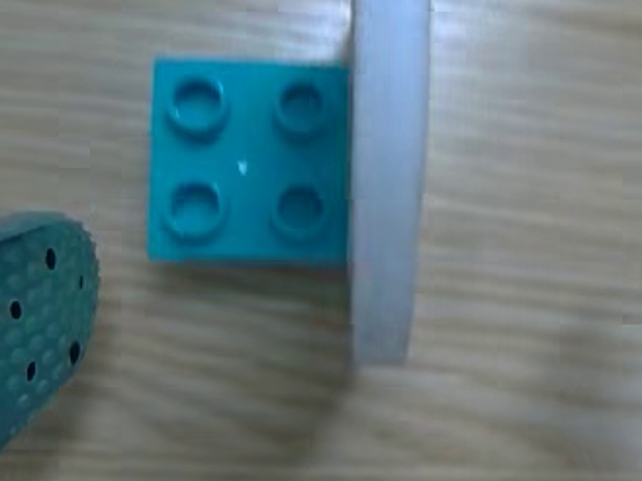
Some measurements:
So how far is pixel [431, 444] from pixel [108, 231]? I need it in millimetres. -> 75 mm
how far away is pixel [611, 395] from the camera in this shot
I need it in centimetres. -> 15.5 cm
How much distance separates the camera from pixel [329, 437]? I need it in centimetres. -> 15.3 cm
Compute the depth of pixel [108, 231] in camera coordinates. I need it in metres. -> 0.153 m
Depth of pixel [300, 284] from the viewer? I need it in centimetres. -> 15.3 cm
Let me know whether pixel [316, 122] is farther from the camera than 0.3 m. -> no
